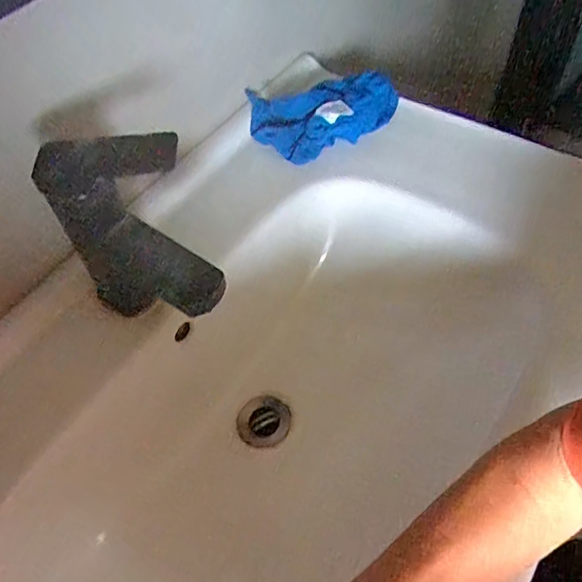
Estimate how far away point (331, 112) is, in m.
0.605
